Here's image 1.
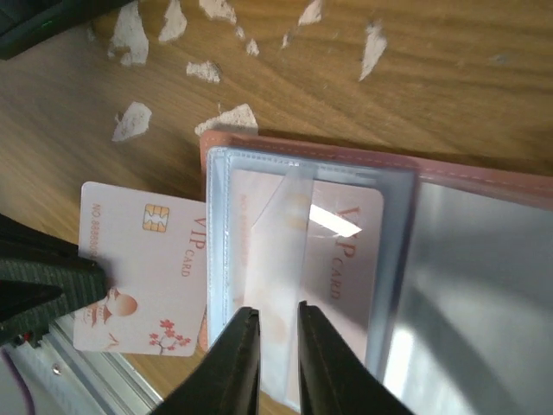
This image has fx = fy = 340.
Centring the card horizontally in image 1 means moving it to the right.
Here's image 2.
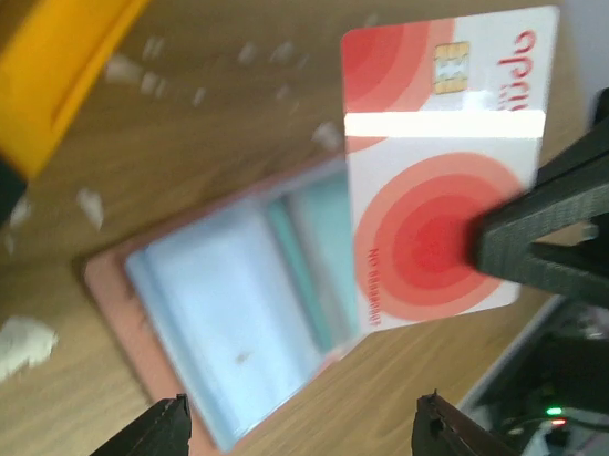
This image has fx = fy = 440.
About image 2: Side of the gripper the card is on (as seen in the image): right
